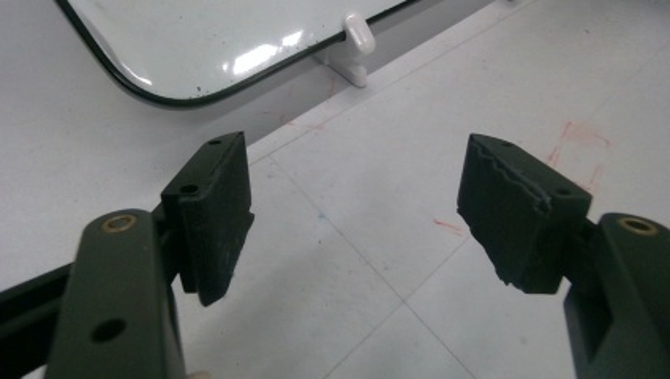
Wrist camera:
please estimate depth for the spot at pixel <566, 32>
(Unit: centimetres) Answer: about 26 cm
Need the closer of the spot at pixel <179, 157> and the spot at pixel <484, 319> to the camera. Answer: the spot at pixel <484, 319>
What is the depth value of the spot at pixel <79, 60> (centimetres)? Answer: about 20 cm
